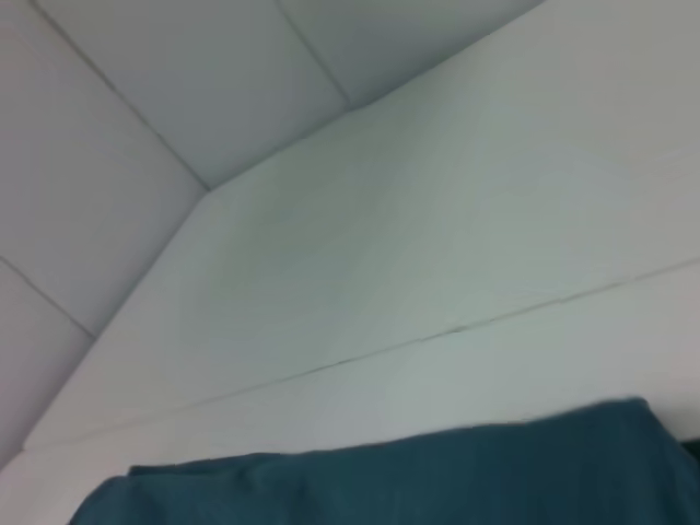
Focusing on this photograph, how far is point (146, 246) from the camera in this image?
120.2 cm

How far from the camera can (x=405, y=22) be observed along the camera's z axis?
3.130 ft

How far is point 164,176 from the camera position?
49.63 inches

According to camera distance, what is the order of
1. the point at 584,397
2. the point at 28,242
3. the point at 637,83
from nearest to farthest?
the point at 584,397 < the point at 637,83 < the point at 28,242

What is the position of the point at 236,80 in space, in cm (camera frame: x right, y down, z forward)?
(-20.0, -30.9, 111.5)

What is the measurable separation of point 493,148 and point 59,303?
74.3 centimetres

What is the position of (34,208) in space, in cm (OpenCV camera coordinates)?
(-50.9, -8.9, 106.1)

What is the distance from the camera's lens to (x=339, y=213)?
801mm

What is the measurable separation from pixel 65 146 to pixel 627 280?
0.99 meters

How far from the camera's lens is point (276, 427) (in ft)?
1.79

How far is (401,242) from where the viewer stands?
0.64 meters

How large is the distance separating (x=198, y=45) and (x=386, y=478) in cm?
87.7

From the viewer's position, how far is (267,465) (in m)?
0.51

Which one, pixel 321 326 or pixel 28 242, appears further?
pixel 28 242

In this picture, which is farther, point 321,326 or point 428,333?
point 321,326

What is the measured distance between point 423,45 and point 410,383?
25.22 inches

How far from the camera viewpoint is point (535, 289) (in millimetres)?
466

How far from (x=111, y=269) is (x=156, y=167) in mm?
225

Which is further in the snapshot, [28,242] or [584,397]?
[28,242]

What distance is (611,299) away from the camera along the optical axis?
0.41 meters

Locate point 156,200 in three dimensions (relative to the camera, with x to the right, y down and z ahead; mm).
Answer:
(-370, -119, 1238)

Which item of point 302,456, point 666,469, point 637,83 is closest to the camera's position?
point 666,469

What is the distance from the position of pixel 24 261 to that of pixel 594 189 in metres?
0.87
